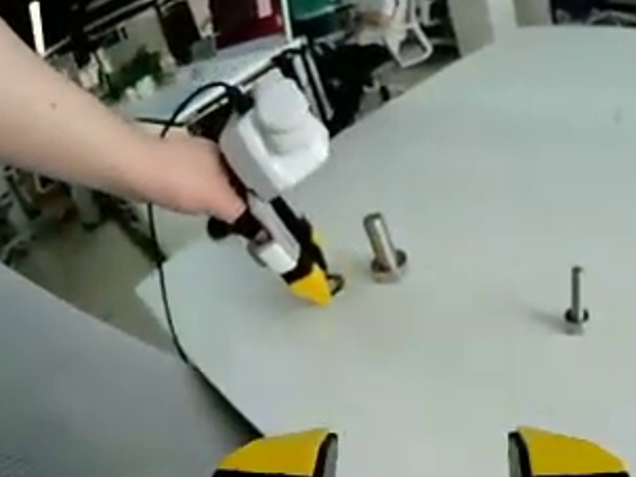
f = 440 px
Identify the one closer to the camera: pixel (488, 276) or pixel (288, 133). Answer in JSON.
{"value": "pixel (288, 133)"}
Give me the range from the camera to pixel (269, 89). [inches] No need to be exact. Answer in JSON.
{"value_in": 12}
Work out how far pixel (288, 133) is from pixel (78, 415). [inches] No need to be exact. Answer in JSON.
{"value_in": 10}
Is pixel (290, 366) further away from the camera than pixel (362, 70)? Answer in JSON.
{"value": false}
